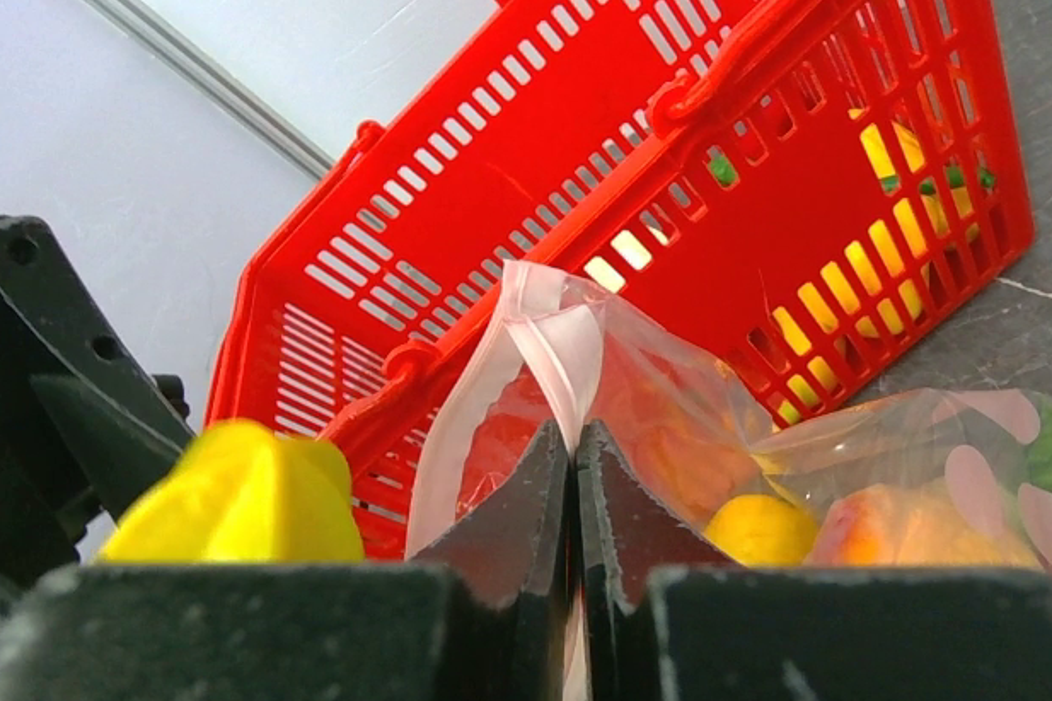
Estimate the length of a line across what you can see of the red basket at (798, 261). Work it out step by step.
Physical size ≈ 45.0 cm
Opposite edges: (227, 333), (1001, 69)
Apparent size = sqrt((1001 - 227)^2 + (333 - 69)^2) = 818 px
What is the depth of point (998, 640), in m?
0.03
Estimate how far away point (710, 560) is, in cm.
7.9
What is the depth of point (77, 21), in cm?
82.5
